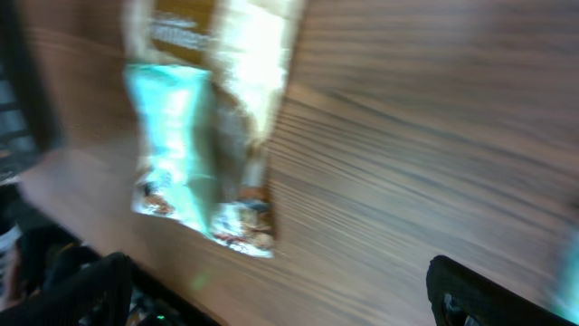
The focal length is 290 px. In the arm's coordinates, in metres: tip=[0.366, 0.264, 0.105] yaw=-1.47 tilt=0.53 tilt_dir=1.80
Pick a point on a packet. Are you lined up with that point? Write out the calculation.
Packet: pixel (208, 46)
Where the gripper would land: (378, 144)
Error right in the picture ≈ -0.104 m
Error up in the picture ≈ 0.053 m
Picture right, in the arm's axes = (cos(yaw), sin(yaw)) = (cos(-1.47), sin(-1.47)) = (0.101, -0.995)
Picture up, in the arm's axes = (-sin(yaw), cos(yaw)) = (0.995, 0.101)
Move = error right × picture right + error up × picture up = -0.104 × (0.101, -0.995) + 0.053 × (0.995, 0.101) = (0.042, 0.109) m
Goal = tip + move = (0.366, 0.264) + (0.042, 0.109) = (0.408, 0.373) m
Length of the move = √(0.042² + 0.109²) = 0.117 m
Lined up (within 0.02 m)? 0.117 ≥ 0.02, so no
